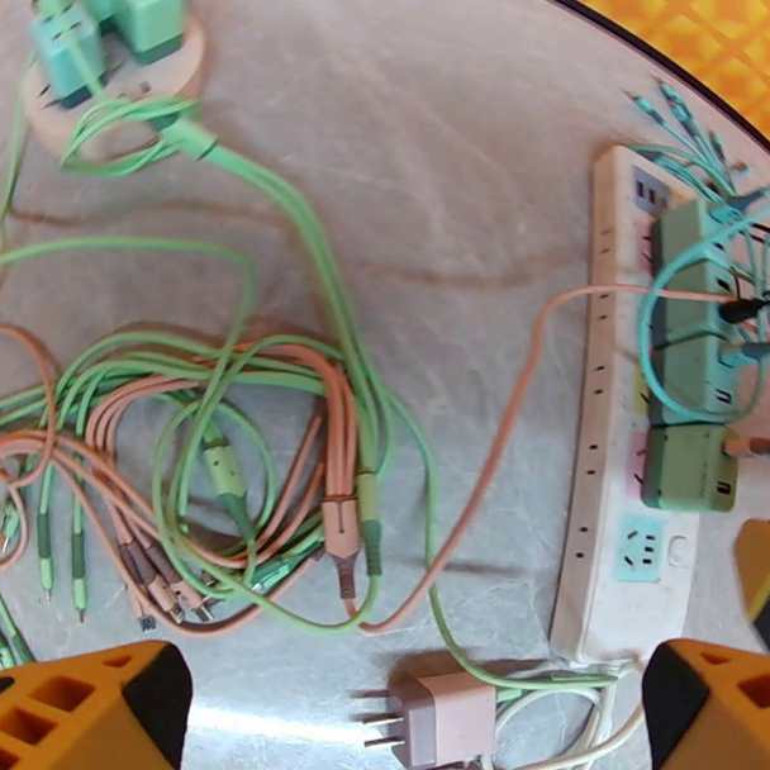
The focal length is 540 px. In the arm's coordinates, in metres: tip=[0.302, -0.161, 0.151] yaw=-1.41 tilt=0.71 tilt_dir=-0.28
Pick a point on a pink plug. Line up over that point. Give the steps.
Pink plug: at (441, 717)
Where the gripper would land: (300, 567)
Offset right in the image ~ 0.056 m
Offset up in the image ~ -0.068 m
Image right, in the arm's axes = (cos(yaw), sin(yaw)) = (cos(-1.41), sin(-1.41)) = (0.160, -0.987)
Image up, in the arm's axes = (-sin(yaw), cos(yaw)) = (0.987, 0.160)
Move = offset right * image right + offset up * image up = 0.056 * (0.160, -0.987) + (-0.068) * (0.987, 0.160) = (-0.058, -0.066) m
Goal = tip + move = (0.302, -0.161) + (-0.058, -0.066) = (0.244, -0.227) m
Distance to move = sqrt((-0.058)**2 + (-0.066)**2) = 0.088 m
Lined up before the move (within 0.02 m)? 0.088 >= 0.02, so no
